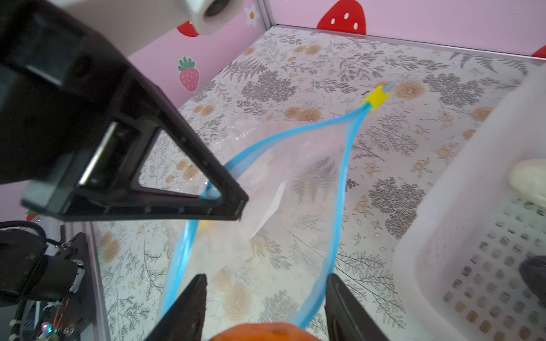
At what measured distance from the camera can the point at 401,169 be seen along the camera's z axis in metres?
0.30

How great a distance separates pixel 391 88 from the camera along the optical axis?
15.01 inches

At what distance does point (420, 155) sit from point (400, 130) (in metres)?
0.05

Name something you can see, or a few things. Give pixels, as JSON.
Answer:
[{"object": "yellow slider", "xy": [375, 96]}]

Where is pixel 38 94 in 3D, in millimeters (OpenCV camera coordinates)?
(-77, -23, 66)

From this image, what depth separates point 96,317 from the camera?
1.093 feet

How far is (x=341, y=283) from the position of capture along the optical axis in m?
0.09

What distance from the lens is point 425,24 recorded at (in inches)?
16.45

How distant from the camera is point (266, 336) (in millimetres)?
82

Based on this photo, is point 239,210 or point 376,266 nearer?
point 239,210

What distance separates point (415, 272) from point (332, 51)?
0.48 meters

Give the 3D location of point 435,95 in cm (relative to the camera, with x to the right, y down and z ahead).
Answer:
(26.1, -11.3, 34.4)

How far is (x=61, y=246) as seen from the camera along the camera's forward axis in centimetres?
41.3

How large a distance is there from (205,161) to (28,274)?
0.42 meters

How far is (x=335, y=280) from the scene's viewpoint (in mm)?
88

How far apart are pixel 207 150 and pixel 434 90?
1.313 feet

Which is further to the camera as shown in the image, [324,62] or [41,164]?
[324,62]
